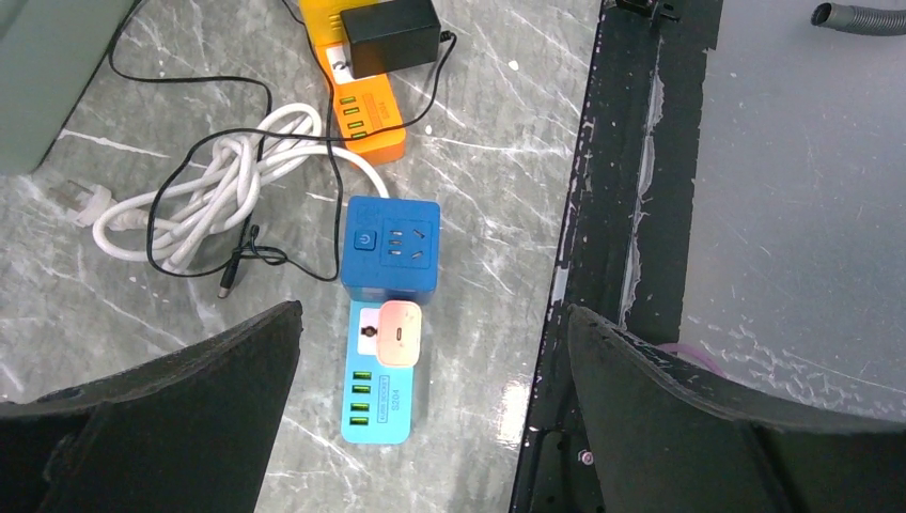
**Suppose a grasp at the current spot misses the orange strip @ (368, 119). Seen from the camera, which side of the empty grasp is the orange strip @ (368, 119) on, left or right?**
left

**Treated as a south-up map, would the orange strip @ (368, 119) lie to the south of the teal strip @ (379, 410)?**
yes

